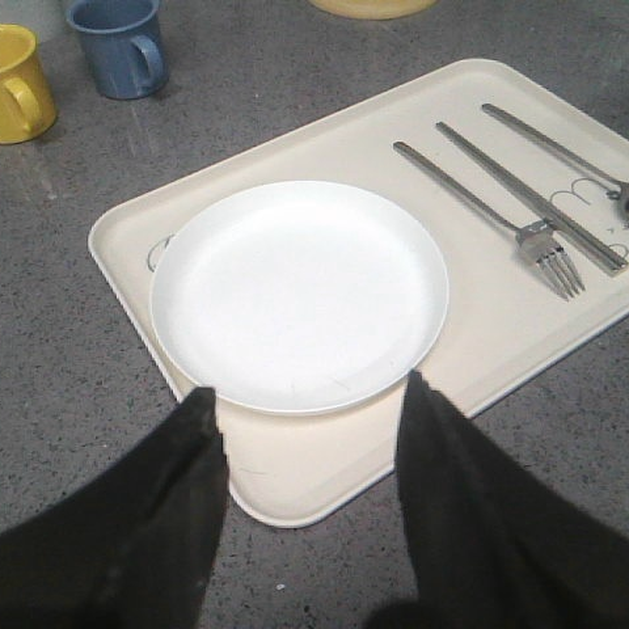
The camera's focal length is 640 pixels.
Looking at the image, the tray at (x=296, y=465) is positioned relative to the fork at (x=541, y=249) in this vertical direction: down.
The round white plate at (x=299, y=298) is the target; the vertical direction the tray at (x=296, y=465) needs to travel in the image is up.
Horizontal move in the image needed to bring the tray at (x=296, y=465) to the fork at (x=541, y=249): right.
